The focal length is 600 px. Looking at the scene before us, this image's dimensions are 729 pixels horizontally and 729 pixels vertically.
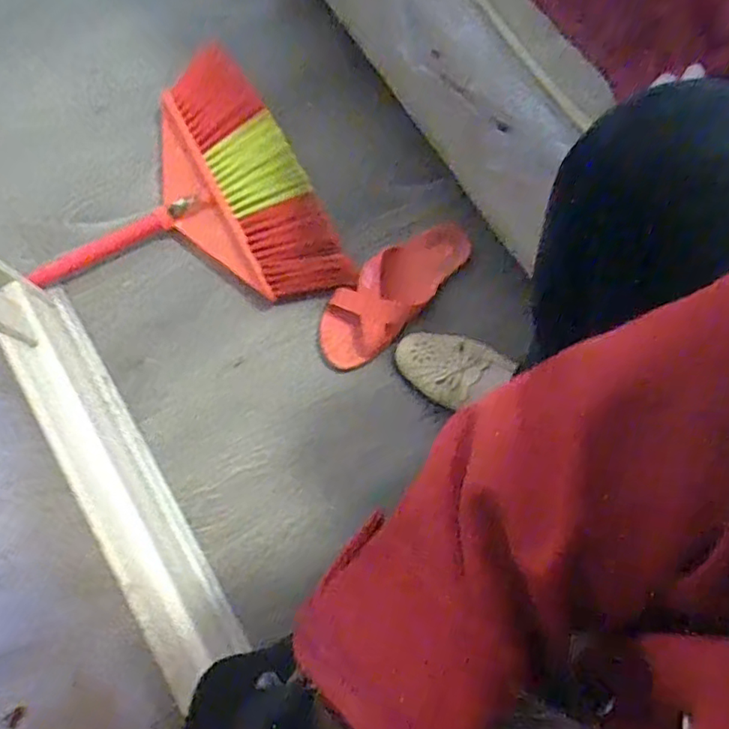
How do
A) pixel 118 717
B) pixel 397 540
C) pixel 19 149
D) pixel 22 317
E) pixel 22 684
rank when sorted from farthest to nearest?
pixel 19 149 → pixel 22 317 → pixel 118 717 → pixel 22 684 → pixel 397 540

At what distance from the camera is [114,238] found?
0.77 metres

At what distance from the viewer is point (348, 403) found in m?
0.69

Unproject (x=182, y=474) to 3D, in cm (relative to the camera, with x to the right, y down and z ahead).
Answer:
(-20.7, 12.5, 68.4)

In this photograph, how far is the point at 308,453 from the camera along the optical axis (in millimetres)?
684

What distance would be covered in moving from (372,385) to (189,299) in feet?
0.81

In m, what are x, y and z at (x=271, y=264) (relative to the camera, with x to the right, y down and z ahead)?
(-0.108, -0.116, 0.697)

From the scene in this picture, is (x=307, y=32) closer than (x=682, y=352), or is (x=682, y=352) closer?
(x=682, y=352)

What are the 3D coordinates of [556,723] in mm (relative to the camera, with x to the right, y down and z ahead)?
(71, 132, 220)

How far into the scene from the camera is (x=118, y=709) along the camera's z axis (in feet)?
1.31

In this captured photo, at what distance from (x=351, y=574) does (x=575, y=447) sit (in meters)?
0.10

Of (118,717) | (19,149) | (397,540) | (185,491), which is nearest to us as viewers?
(397,540)

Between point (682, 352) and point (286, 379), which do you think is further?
point (286, 379)

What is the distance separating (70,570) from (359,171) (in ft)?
2.42

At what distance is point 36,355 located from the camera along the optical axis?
60.1 cm

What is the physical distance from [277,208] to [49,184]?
34.9cm

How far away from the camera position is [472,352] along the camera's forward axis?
0.68m

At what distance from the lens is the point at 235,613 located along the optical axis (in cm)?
64.0

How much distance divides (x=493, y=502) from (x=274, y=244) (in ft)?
1.72

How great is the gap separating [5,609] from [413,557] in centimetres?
25.7

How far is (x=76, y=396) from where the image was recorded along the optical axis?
622 millimetres

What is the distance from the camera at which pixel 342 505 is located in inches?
26.13
